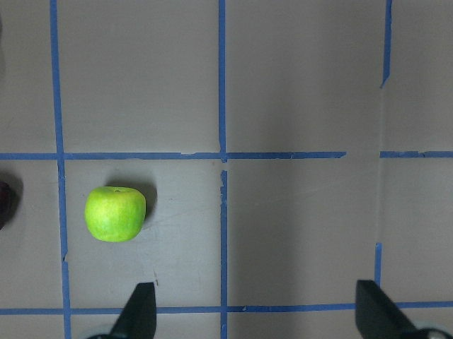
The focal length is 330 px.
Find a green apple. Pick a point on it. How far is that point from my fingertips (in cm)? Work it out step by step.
Where the fingertips would meet: pixel (253, 288), depth ≈ 16.0 cm
Green apple: pixel (115, 210), depth ≈ 42.3 cm
Ahead = object depth - fingertip depth = 42.3 - 16.0 = 26.3 cm
Right of the fingertips ≈ -15.7 cm
Down from the fingertips ≈ -0.7 cm
Total distance = √(ahead² + right² + down²) = √(26.3² + (-15.7)² + (-0.7)²) = 30.6 cm
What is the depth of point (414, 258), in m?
0.512
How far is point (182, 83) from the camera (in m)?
0.478
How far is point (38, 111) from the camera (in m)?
0.475
